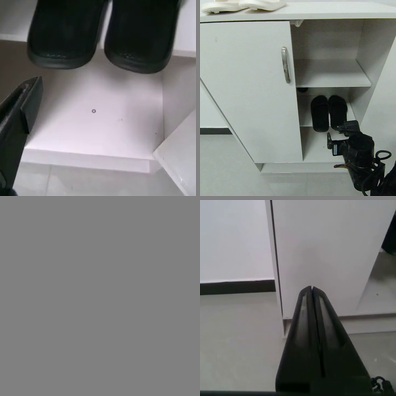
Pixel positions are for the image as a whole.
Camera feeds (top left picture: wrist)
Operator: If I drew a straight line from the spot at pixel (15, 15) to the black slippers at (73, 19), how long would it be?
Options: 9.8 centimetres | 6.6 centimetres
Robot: 6.6 centimetres
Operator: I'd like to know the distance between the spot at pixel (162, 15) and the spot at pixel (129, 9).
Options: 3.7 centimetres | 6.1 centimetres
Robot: 3.7 centimetres
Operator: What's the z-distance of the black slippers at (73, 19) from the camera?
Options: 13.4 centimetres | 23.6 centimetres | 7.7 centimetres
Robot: 23.6 centimetres
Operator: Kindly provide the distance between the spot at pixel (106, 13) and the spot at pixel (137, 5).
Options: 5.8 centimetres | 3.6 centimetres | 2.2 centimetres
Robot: 3.6 centimetres
